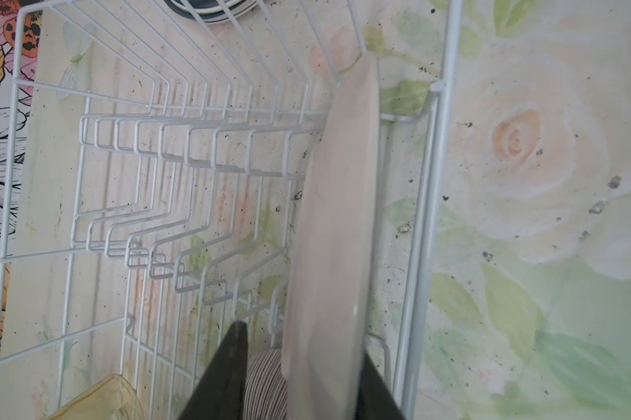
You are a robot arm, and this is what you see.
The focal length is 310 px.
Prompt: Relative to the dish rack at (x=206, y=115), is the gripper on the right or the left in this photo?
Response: Right

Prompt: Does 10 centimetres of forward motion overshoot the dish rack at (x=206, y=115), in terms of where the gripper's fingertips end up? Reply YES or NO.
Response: NO

